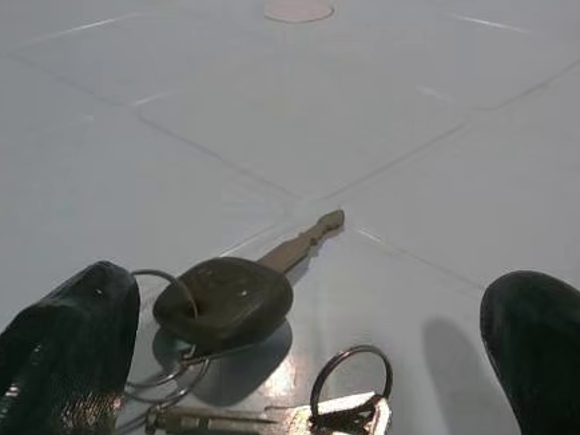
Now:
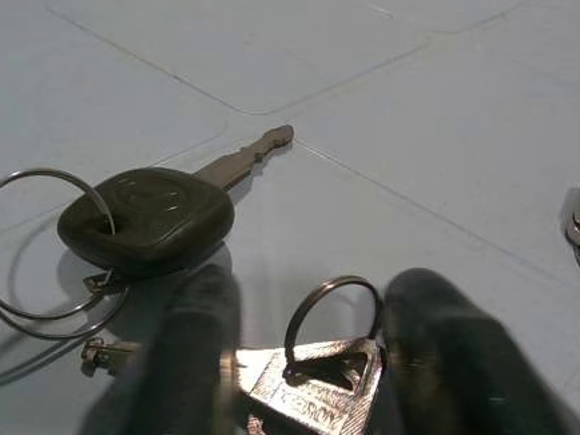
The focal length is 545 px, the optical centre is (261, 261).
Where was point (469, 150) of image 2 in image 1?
[507, 222]
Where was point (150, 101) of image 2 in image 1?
[223, 194]
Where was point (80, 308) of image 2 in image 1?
[172, 377]
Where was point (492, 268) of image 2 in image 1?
hidden
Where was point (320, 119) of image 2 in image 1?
[369, 201]
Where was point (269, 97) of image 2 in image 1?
[324, 183]
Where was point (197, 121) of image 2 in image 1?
[262, 210]
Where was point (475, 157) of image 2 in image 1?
[512, 228]
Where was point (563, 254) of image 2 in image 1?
out of view
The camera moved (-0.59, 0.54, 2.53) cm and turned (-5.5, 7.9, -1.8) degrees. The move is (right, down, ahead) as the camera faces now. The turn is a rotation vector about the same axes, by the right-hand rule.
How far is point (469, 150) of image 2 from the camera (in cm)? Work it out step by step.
Match in image 1: (507, 222)
Lens distortion: small
Without the rotation = (507, 222) rotated by (5.5, -7.9, 1.8) degrees = (425, 178)
Disparity in x = 425 - 469 = -44 px
Pixels from centre = 425 - 261 = 164 px
Depth = (focal length * move right - pixels from centre * move ahead) / disparity = (545 * (-0.59) - 164 * 2.53) / (-44) = (-321.55 - 414.92) / (-44) = -736.47 / (-44) = 16.7 cm
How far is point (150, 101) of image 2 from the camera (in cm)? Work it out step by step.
Match in image 1: (223, 194)
Lens distortion: small
Without the rotation = (223, 194) rotated by (5.5, -7.9, 1.8) degrees = (148, 136)
Disparity in y = 136 - 101 = 35 px
Pixels from centre = 136 - 261 = -125 px
Depth = (focal length * move down - pixels from centre * move ahead) / disparity = (545 * 0.54 - (-125) * 2.53) / 35 = (294.3 - (-316.25)) / 35 = 610.55 / 35 = 17.4 cm
